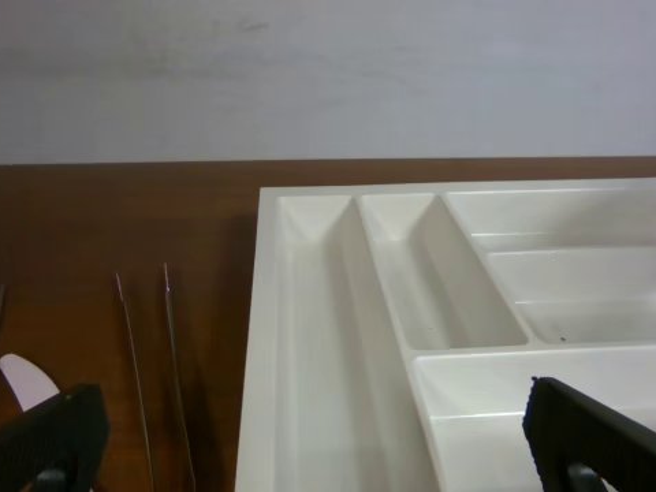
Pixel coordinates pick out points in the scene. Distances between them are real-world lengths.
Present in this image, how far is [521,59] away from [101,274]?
21.43 inches

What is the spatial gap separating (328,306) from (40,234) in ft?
1.025

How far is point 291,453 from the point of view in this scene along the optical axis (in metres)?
0.258

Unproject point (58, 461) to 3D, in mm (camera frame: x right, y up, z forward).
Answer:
(-48, -39, 78)

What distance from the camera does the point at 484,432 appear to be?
0.885ft

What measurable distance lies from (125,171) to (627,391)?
1.869 feet

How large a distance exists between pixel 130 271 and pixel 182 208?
0.118 metres

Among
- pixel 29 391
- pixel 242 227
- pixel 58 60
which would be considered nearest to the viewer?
pixel 29 391

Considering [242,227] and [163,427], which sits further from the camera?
[242,227]

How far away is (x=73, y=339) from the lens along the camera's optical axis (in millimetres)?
327

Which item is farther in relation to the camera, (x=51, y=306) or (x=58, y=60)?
(x=58, y=60)

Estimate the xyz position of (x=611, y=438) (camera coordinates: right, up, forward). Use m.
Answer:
(0.045, -0.030, 0.070)

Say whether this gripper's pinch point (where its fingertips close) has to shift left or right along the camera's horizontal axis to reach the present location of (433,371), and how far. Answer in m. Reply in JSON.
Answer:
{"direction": "right", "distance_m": 0.064}

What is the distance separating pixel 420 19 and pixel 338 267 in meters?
0.331

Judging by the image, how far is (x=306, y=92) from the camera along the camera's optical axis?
22.45 inches

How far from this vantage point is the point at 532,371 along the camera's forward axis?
26.4cm

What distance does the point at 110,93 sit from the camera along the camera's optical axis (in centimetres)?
55.7

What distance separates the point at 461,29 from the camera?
0.539 meters

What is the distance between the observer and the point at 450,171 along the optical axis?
1.922 ft

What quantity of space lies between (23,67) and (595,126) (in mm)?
749

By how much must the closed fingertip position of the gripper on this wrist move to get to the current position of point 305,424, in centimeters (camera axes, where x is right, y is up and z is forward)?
(-1.1, -7.6, 17.8)

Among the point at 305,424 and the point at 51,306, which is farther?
the point at 51,306

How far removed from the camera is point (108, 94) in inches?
21.96

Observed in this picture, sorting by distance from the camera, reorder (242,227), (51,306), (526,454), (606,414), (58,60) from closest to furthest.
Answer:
(606,414), (526,454), (51,306), (242,227), (58,60)

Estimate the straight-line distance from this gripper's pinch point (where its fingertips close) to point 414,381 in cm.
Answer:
17.1

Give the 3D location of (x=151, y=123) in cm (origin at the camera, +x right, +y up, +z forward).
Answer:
(-23.4, 16.1, 58.0)

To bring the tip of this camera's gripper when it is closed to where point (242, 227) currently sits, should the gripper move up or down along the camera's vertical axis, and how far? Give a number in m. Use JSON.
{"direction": "up", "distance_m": 0.053}
